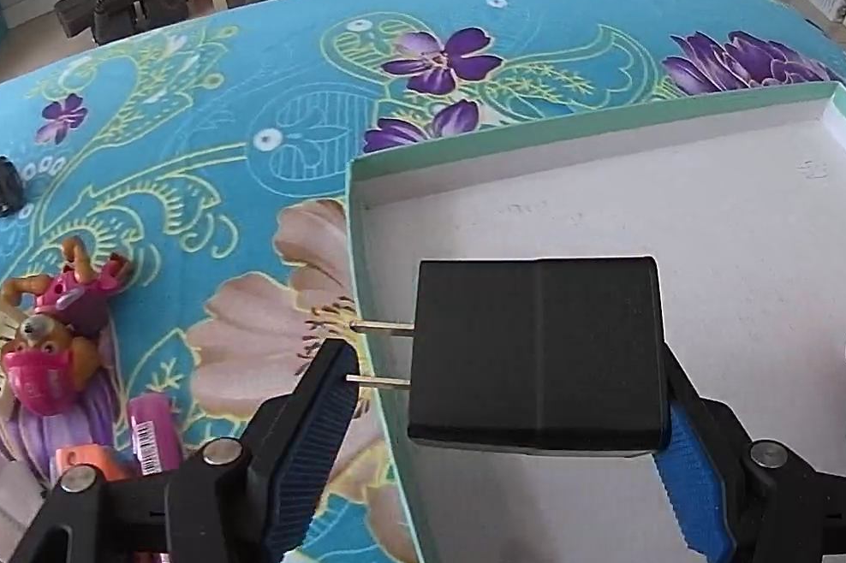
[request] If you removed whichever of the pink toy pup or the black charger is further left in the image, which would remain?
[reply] The black charger
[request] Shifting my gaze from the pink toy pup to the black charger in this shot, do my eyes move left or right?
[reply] Right
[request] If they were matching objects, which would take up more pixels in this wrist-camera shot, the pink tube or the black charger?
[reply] The black charger
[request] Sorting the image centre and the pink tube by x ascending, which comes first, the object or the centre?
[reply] The object
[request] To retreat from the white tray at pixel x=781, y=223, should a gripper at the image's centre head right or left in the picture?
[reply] Left
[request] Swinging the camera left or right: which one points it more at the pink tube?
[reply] Left
